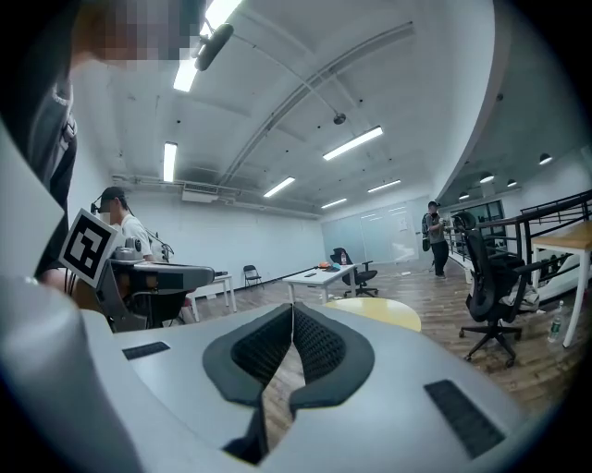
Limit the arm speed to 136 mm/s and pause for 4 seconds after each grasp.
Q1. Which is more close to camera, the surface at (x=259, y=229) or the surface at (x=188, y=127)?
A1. The surface at (x=188, y=127)

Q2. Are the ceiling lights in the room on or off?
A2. The ceiling lights are on.

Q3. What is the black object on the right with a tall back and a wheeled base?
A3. It is a black office chair.

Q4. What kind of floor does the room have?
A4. The room has a brown floor that looks like wood planks.

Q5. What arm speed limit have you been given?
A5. 136 mm/s

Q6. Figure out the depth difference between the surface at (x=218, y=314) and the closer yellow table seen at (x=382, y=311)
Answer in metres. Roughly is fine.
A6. 1.7m

